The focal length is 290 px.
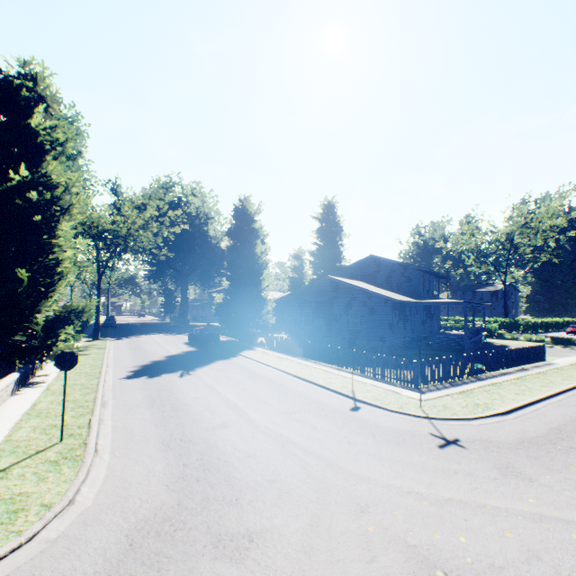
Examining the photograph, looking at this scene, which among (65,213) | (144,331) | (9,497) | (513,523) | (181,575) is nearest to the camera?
(181,575)

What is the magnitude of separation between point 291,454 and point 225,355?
1547 centimetres

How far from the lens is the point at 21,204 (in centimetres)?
1279

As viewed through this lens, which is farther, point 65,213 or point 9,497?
point 65,213

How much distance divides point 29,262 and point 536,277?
100446mm

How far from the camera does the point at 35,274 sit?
13.7m

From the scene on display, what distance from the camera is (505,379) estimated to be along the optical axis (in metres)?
15.1

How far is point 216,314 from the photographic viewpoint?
98.5ft

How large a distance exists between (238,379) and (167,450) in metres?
7.40

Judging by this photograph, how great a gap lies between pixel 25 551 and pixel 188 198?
6063 centimetres

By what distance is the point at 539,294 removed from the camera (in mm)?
77250

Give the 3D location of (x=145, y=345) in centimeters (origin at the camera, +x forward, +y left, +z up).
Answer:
(2728, 1351, -541)

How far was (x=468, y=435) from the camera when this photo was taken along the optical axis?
8.42m

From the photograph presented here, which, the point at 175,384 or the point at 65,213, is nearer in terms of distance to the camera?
the point at 175,384

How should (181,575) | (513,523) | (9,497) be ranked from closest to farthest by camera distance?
(181,575)
(513,523)
(9,497)

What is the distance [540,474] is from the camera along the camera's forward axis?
6.43m

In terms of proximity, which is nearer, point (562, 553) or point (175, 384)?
point (562, 553)

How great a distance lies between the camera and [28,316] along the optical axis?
44.0 ft

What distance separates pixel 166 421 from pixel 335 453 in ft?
17.7

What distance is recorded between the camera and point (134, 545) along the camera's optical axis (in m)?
4.37

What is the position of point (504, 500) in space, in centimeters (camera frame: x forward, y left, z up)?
(552, -415, -408)

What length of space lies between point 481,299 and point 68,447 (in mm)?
85387

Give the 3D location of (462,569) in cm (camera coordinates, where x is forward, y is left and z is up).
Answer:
(406, -245, -396)
